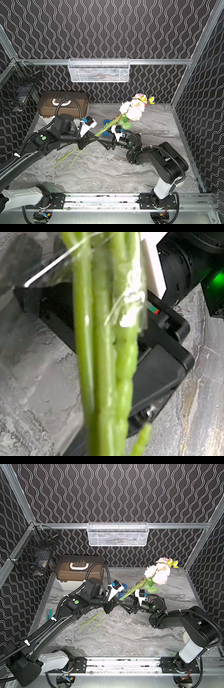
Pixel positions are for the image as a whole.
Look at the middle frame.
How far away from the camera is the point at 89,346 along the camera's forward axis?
0.077m

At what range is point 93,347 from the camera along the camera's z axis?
7.7 cm

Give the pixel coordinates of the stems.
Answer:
(108, 325)

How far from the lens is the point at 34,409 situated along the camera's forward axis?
37.1cm

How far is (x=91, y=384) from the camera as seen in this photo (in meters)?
0.078

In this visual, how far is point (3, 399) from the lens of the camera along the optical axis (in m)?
0.369

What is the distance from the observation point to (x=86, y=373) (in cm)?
7.8

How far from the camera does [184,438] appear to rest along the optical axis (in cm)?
39.1
